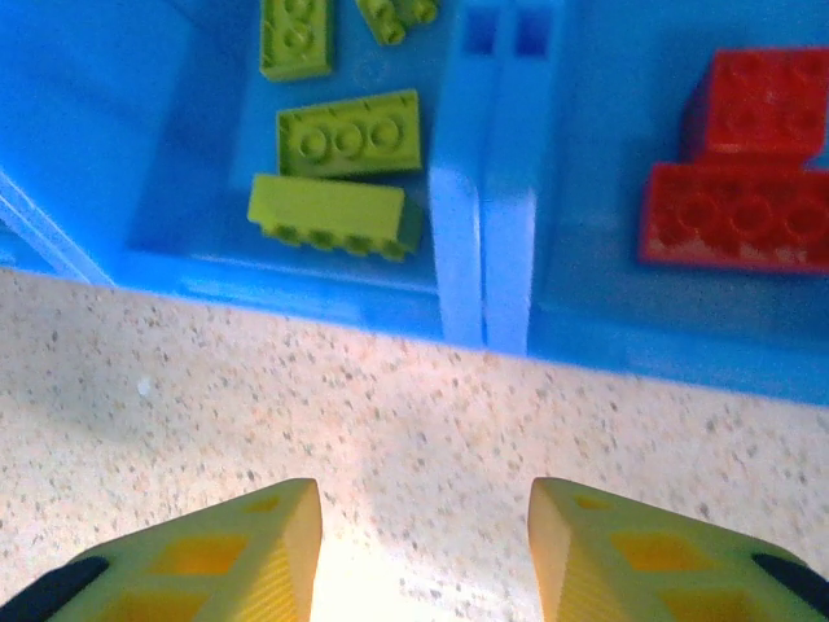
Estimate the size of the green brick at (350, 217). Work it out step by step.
Physical span ≈ 6.8 cm
Endpoints: (250, 203), (421, 228)
Span in pixels = sqrt((421 - 250)^2 + (228 - 203)^2) = 173 px
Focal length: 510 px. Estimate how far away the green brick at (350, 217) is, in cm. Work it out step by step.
Depth = focal length * physical span / span in pixels = 510 * 6.8 / 173 = 20.0 cm
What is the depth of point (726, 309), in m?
0.184
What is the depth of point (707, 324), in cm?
18.5
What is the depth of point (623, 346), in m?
0.144
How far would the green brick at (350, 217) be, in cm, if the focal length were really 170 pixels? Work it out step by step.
Depth = focal length * physical span / span in pixels = 170 * 6.8 / 173 = 6.7 cm
